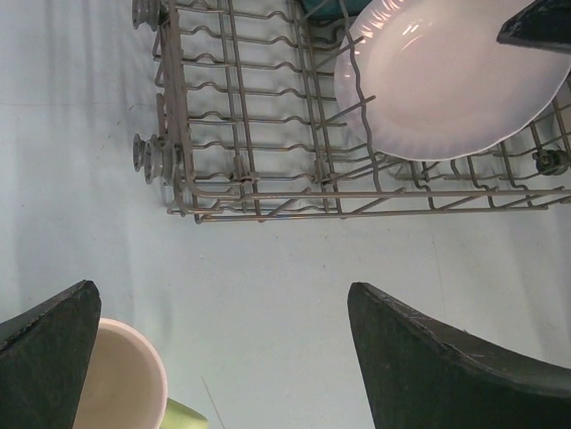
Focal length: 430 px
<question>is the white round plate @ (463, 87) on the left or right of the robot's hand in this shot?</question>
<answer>Right</answer>
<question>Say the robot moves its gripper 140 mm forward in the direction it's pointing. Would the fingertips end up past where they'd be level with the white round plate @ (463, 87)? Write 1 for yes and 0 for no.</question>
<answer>0</answer>
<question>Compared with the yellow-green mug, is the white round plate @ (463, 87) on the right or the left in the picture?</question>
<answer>Right</answer>
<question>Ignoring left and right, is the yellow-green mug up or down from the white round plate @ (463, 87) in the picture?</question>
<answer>Down</answer>
